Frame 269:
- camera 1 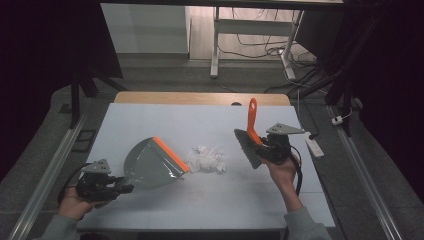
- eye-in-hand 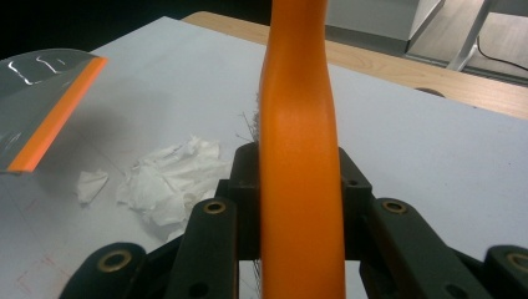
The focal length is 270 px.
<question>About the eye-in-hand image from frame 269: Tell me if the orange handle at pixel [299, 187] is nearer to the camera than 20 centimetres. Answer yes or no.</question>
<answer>yes</answer>
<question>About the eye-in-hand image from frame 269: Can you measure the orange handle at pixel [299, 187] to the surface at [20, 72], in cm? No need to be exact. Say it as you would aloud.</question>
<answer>thirty-six centimetres</answer>
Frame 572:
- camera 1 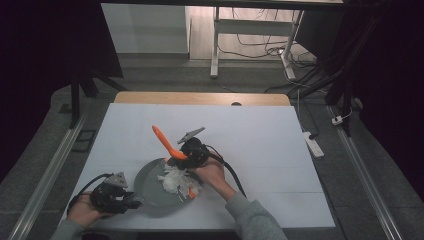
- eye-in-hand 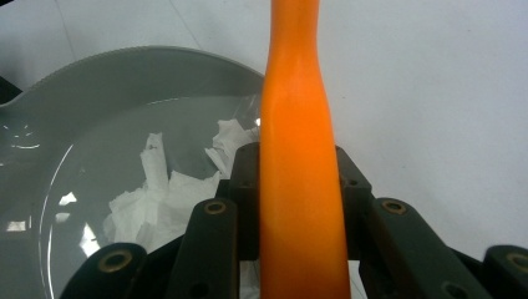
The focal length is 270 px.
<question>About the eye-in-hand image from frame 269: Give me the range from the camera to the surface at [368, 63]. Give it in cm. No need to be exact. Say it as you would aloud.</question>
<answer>forty-three centimetres</answer>
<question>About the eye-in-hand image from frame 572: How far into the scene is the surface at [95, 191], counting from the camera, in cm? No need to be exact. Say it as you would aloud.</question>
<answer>sixteen centimetres</answer>
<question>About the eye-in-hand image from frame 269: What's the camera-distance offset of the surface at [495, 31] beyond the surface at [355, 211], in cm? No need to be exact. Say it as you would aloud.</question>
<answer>one hundred fifty-four centimetres</answer>
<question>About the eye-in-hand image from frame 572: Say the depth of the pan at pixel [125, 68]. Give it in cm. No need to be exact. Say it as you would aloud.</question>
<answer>sixteen centimetres</answer>
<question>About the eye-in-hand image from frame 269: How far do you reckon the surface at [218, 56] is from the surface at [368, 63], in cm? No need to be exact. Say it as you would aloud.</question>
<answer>twenty-four centimetres</answer>
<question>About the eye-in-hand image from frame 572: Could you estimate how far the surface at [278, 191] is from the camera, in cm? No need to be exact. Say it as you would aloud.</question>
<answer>eight centimetres</answer>
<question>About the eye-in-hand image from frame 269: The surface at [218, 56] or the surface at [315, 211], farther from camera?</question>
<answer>the surface at [218, 56]</answer>
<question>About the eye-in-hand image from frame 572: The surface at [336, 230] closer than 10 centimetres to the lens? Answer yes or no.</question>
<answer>yes</answer>
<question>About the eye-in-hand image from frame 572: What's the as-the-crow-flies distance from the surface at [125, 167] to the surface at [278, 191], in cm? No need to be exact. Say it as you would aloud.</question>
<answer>thirteen centimetres</answer>
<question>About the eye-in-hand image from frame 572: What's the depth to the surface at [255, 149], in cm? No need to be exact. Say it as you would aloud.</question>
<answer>eleven centimetres</answer>
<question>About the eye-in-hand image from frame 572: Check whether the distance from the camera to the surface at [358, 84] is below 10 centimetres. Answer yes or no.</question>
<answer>no</answer>
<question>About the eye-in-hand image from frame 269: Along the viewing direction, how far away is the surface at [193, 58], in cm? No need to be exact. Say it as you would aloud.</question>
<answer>forty-five centimetres</answer>
